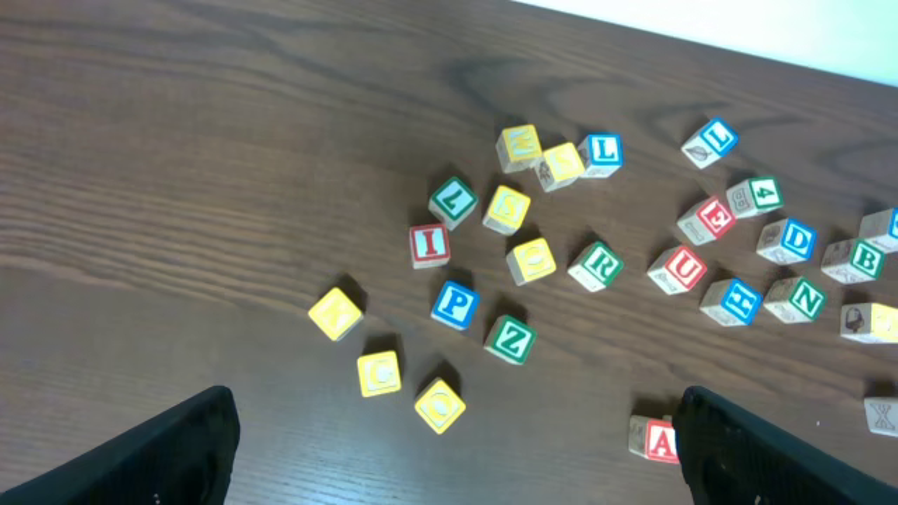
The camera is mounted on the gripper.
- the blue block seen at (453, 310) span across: 3.1 centimetres.
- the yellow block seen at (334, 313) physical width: 3.2 centimetres.
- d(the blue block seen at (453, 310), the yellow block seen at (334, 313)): 9.3 centimetres.
